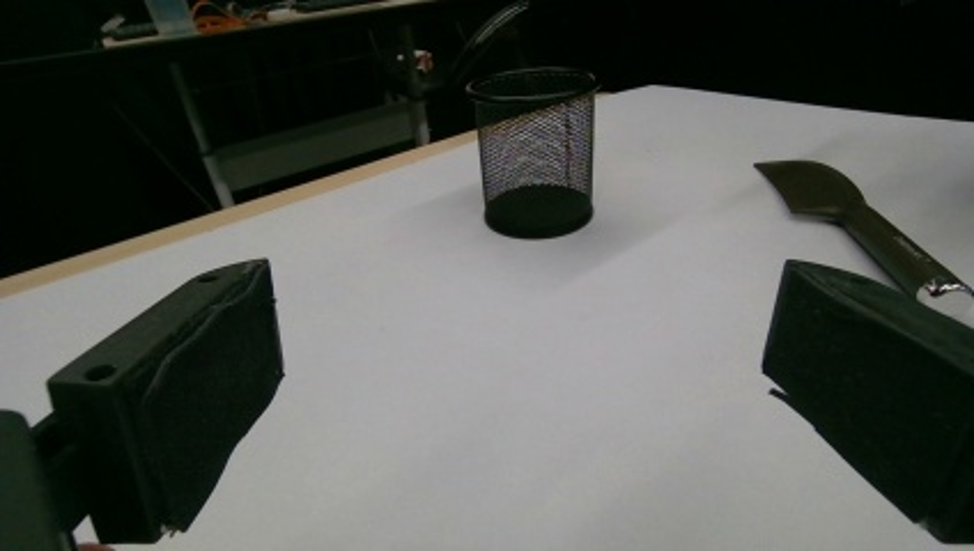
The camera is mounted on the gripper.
Am I right that the cup located at (531, 102) is wider than 40 mm? Answer: yes
In the real world, how long is the cup located at (531, 102) in millimetres? Tell me briefly. Answer: Best guess, 125 mm.
